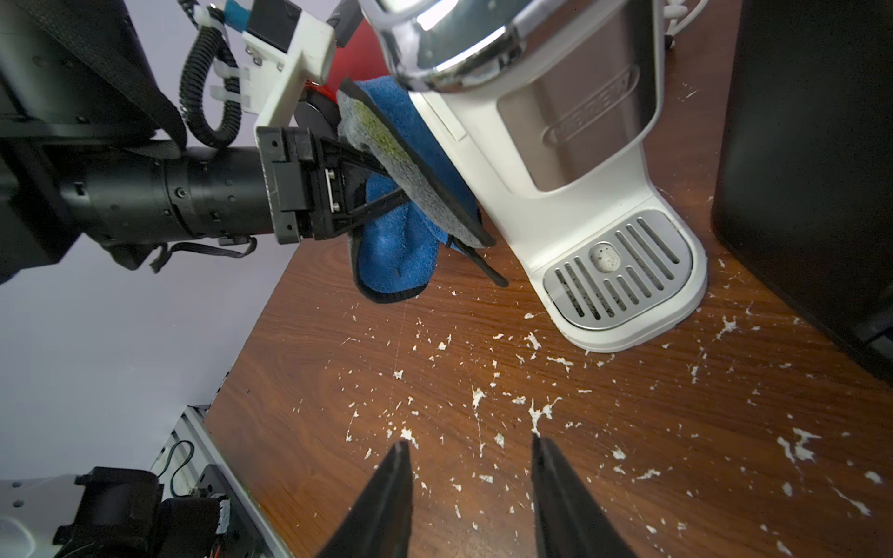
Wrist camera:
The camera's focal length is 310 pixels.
Does the hand's line of travel pass the white coffee machine at 535,82 at a distance of 50 millimeters or less? Write 1 for yes and 0 for no.

0

How should I move, left or right, to get my gripper in line with the drip tray at 630,268?

right

From the tips of the fingers, how far forward along the approach axis is the drip tray at 630,268 in mm? Digits only.

152

